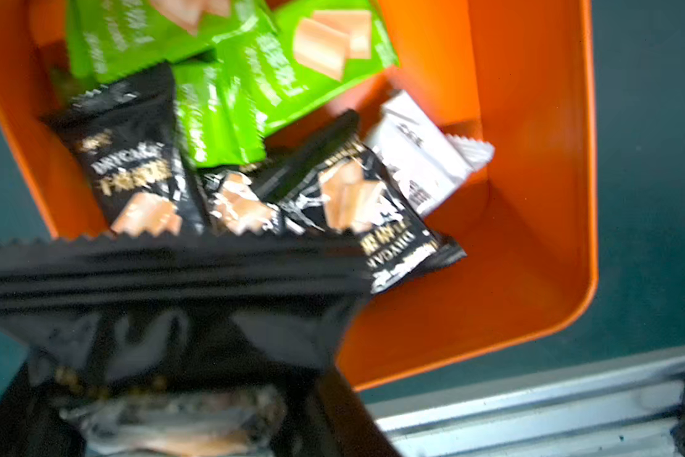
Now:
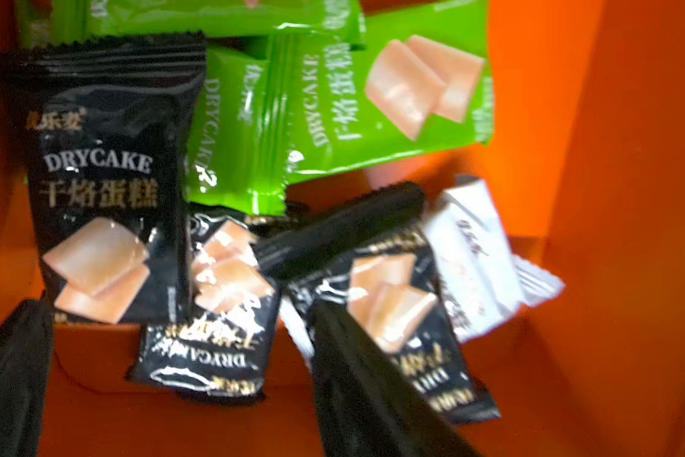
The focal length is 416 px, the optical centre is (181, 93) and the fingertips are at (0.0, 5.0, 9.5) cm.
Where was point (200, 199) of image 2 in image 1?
[204, 164]
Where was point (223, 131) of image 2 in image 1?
[204, 116]
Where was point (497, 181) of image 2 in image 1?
[424, 86]
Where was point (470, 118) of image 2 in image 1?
[375, 52]
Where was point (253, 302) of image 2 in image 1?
[266, 224]
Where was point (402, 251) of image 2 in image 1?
[349, 159]
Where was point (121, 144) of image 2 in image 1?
[137, 144]
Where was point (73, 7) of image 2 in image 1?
[84, 70]
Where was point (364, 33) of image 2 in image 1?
[273, 24]
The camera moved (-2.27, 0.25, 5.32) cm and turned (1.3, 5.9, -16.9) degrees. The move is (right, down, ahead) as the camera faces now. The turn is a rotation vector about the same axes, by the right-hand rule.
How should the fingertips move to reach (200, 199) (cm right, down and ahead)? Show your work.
Match in image 1: (204, 164)
Lens distortion: small
With the camera's turn undone = (204, 164) rotated by (-1.3, -5.9, 16.9) degrees = (139, 171)
Disparity in x = 139 - 200 = -61 px
Pixels from centre = 139 - 181 = -42 px
Depth = (focal length * move right - pixels from centre * move ahead) / disparity = (416 * (-2.27) - (-42) * 5.32) / (-61) = (-944.32 - (-223.44)) / (-61) = -720.88 / (-61) = 11.8 cm
Right of the camera: about 0.5 cm
Down from the camera: about 2.8 cm
From the fingertips = (right, down, depth) - fingertips = (0.5, 2.8, 11.8) - (0.0, 5.0, 9.5) = (0.5, -2.2, 2.3) cm
Between the fingers? no
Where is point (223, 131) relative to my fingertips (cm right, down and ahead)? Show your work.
Match in image 1: (204, 116)
Lens distortion: small
With the camera's turn undone = (204, 116) rotated by (-1.3, -5.9, 16.9) degrees = (153, 125)
Disparity in x = 153 - 223 = -70 px
Pixels from centre = 153 - 181 = -28 px
Depth = (focal length * move right - pixels from centre * move ahead) / disparity = (416 * (-2.27) - (-28) * 5.32) / (-70) = (-944.32 - (-148.96)) / (-70) = -795.36 / (-70) = 11.4 cm
Right of the camera = (x - centre x) * depth / focal length = (223 - 181) * 11.4 / 416 = 1.2 cm
Down from the camera = (y - centre y) * depth / focal length = (131 - 93) * 11.4 / 416 = 1.0 cm
From the fingertips = (right, down, depth) - fingertips = (1.2, 1.0, 11.4) - (0.0, 5.0, 9.5) = (1.2, -4.0, 1.9) cm
Between the fingers? no
